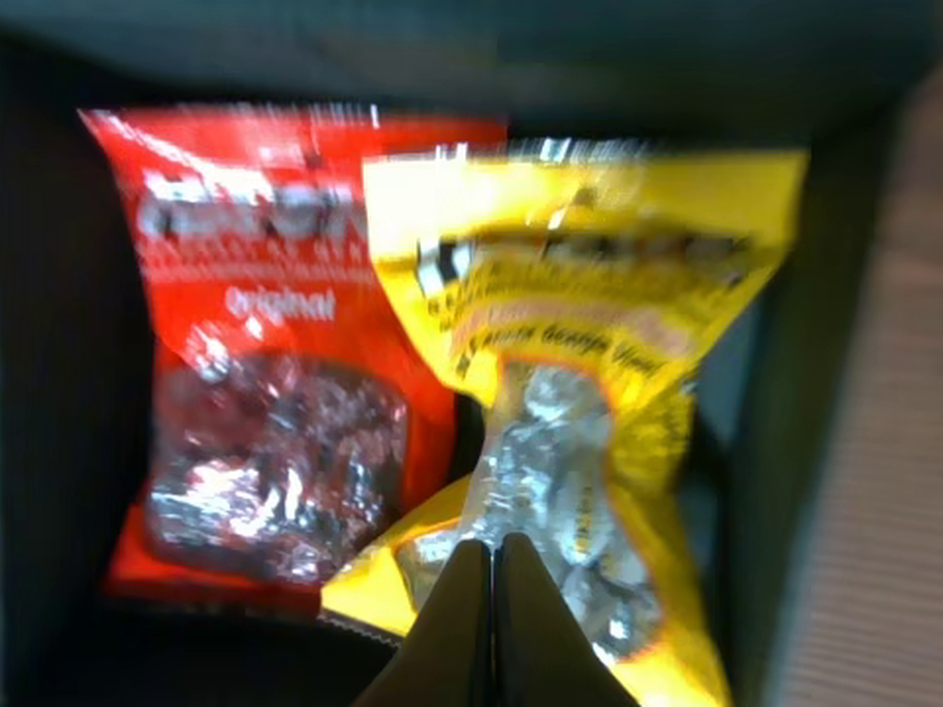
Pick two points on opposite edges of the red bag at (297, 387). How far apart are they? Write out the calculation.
Physical size ≈ 14.8 cm
Edge pixels: (293, 111), (302, 610)
Size in pixels = √((302 − 293)² + (610 − 111)²) = 499 px
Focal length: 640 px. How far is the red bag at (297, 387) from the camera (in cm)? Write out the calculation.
Depth = focal length × physical size / size in pixels = 640 × 14.8 / 499 = 19.0 cm
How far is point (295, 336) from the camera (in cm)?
17.8
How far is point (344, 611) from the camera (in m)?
0.185
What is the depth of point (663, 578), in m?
0.154
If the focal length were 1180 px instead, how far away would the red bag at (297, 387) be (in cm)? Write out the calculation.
Depth = focal length × physical size / size in pixels = 1180 × 14.8 / 499 = 35.0 cm
